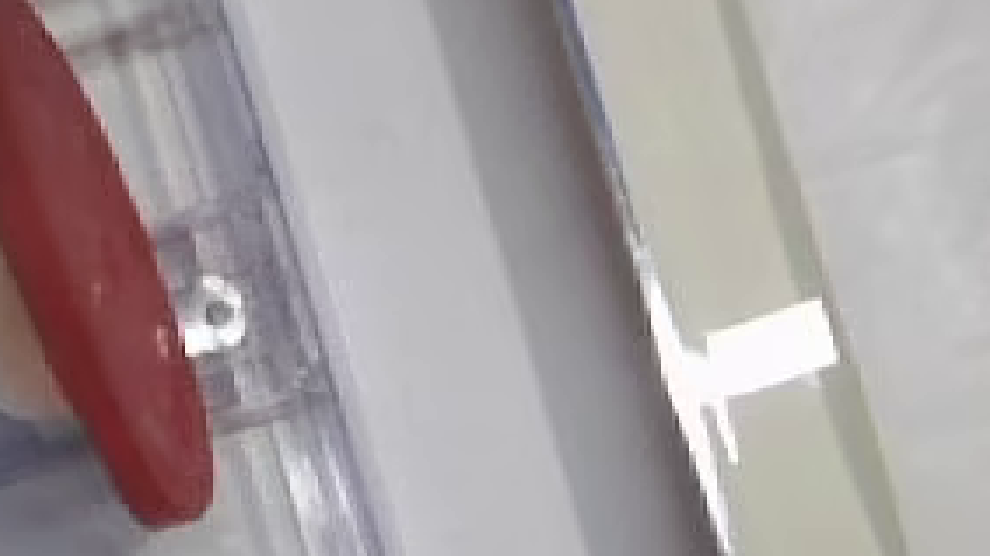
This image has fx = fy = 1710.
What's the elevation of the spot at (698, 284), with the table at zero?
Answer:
about 0.000m
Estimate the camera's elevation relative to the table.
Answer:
about 0.306m
